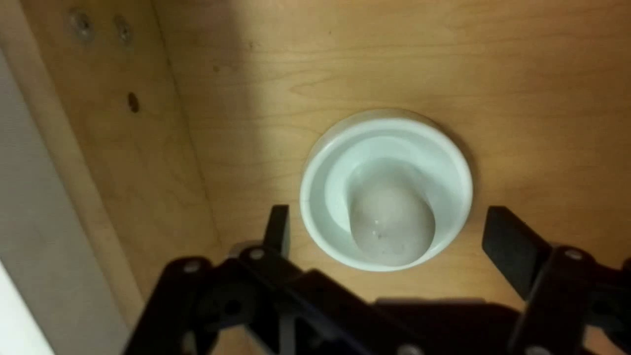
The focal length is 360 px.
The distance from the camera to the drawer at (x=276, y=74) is 206 mm.
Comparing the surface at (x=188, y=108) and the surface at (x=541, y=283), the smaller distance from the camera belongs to the surface at (x=541, y=283).
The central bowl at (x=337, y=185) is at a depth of 217 mm.
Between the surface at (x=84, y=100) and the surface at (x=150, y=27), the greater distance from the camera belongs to the surface at (x=150, y=27).
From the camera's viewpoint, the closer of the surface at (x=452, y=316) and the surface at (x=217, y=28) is the surface at (x=452, y=316).
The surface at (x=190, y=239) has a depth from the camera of 206 mm.
